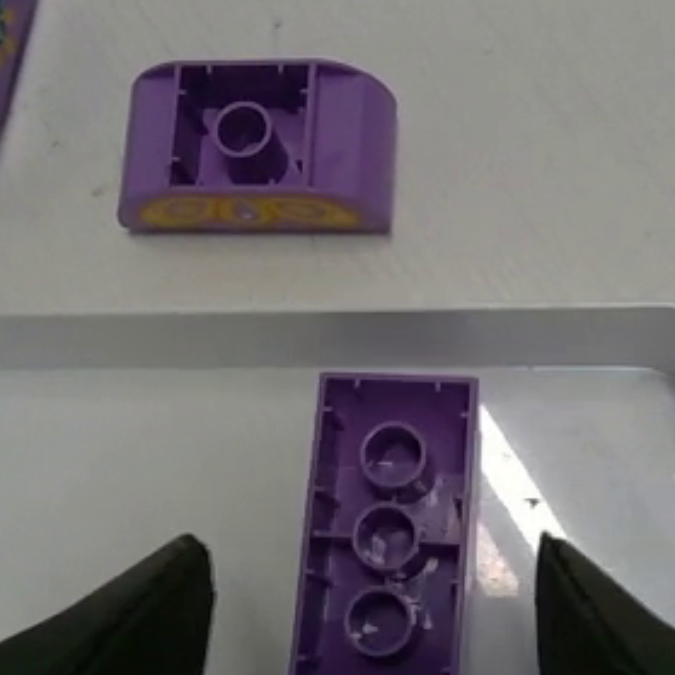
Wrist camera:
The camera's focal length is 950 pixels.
Q: Length of the purple brick at x=235, y=143 (longest side)? Give it in cm.
A: 5.9 cm
Q: How wide does the purple brick at x=235, y=143 measure? Give it in cm.
A: 3.6 cm
Q: camera to the purple brick at x=235, y=143 distance pls
Give it in cm.
A: 21.2 cm
